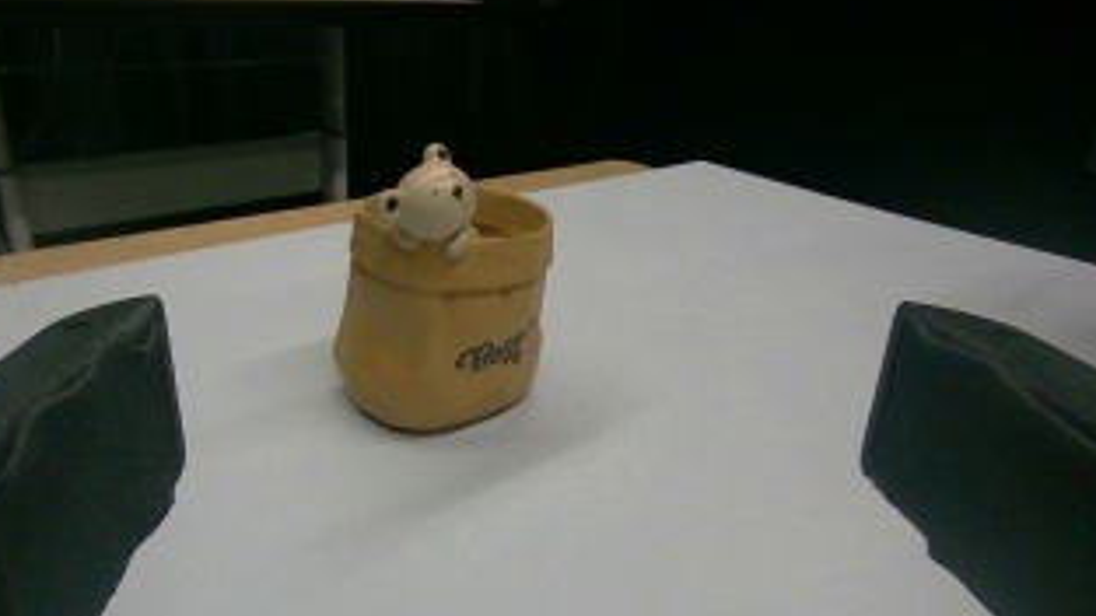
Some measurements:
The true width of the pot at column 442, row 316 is 0.075 metres.
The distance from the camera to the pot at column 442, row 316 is 0.272 metres.
